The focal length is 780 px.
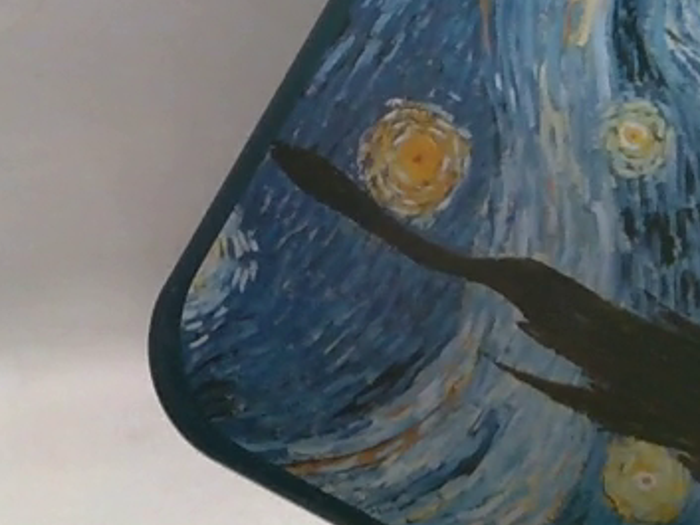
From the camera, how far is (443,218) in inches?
3.79

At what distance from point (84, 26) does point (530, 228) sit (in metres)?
0.10

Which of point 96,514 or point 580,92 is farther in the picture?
point 96,514

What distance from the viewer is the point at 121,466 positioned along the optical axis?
0.15 m

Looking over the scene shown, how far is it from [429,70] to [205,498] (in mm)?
102

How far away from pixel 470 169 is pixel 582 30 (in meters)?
0.02

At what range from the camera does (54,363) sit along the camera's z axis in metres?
0.15

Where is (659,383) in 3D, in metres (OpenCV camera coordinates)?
(0.039, 0.015, 0.102)

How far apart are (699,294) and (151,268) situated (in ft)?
0.33

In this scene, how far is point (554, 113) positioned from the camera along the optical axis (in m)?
0.10

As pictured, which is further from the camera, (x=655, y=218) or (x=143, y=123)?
(x=143, y=123)

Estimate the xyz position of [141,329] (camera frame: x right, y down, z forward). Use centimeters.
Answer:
(-4.2, 1.4, 15.5)

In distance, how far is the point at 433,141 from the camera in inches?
3.79

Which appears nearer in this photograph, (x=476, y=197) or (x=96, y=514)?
(x=476, y=197)

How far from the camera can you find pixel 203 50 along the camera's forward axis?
0.16 meters

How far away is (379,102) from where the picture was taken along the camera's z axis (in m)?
0.10

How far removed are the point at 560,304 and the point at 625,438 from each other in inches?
0.74

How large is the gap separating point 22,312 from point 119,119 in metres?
0.04

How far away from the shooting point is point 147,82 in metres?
0.16

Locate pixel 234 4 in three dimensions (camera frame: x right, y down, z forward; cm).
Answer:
(-2.4, -5.3, 16.1)

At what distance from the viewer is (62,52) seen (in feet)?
0.51
